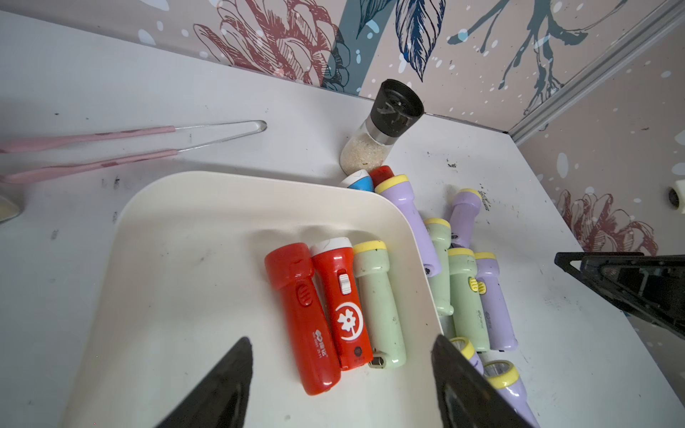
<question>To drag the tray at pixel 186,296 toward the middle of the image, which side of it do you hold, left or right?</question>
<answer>Right.</answer>
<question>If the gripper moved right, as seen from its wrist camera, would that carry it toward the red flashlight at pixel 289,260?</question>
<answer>No.</answer>
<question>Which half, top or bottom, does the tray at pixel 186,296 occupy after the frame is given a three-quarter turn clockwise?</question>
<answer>Bottom.</answer>
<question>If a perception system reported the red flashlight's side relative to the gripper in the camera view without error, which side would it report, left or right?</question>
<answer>Left.</answer>
